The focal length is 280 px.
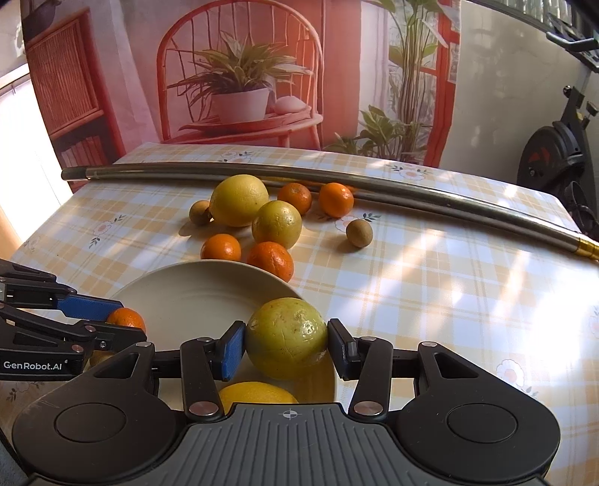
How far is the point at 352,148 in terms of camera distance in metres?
0.780

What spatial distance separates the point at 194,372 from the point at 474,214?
320mm

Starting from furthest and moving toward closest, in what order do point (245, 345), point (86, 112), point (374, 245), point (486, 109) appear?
point (486, 109)
point (86, 112)
point (374, 245)
point (245, 345)

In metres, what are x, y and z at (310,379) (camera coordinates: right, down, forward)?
(0.014, 0.072, 0.159)

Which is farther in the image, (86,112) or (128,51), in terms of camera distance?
(86,112)

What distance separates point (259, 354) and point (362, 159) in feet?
1.216

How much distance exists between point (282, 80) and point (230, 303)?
0.601m

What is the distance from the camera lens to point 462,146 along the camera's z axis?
42.22 inches

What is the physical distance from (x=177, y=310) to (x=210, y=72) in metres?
0.575

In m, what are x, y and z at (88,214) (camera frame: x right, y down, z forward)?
(-0.311, -0.074, 0.353)

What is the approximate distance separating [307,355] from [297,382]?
0.169 feet

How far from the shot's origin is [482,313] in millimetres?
195

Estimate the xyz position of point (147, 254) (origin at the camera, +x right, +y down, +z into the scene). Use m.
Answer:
(-0.151, -0.008, 0.276)

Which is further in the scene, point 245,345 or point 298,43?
point 298,43

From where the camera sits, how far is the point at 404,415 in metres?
0.051

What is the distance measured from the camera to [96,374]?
0.200 ft

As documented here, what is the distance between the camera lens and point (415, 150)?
2.657ft

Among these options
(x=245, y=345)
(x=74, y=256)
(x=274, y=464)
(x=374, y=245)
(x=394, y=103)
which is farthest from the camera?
(x=394, y=103)

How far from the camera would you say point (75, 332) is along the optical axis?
12.1 cm

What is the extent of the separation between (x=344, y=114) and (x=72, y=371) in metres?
0.801

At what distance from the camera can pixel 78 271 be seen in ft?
0.869

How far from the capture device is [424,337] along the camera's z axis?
18.9 cm

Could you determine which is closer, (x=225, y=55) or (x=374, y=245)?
(x=374, y=245)
